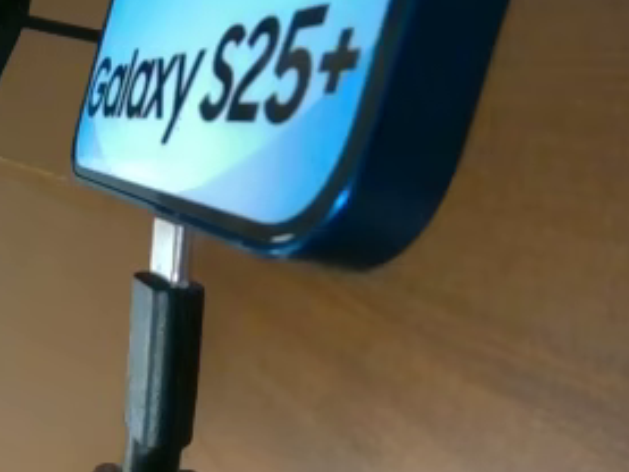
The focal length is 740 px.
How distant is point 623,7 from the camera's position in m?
0.472

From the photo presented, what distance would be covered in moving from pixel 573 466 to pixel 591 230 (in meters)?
0.127

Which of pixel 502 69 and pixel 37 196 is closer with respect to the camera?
pixel 502 69

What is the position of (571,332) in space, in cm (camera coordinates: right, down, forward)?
(13.5, 5.2, 43.5)

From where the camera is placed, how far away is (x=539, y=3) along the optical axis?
530 mm

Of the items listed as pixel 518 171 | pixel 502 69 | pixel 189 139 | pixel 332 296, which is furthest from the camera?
pixel 332 296

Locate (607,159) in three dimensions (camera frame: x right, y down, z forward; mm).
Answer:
(158, -42, 449)

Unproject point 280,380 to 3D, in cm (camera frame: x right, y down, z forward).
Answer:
(-3.3, 12.9, 66.6)

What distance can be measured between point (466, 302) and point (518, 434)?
0.094 meters

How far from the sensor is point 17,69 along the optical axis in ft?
2.555

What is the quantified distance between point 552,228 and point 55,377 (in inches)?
24.69

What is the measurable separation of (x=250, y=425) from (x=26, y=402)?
33.5 centimetres

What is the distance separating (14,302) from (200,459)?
289 mm

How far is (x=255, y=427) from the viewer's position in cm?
67.6

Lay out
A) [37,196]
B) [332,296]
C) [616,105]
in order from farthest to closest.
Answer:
[37,196] → [332,296] → [616,105]

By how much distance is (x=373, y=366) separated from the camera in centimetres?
56.4

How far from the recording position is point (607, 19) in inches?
18.87

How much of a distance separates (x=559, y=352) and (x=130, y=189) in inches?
15.43

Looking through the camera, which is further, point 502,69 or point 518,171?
point 502,69

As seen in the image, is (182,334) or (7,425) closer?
(182,334)

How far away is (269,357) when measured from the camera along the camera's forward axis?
693 mm

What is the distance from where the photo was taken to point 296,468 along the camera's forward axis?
60.5 centimetres

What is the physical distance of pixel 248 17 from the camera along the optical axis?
6.8cm
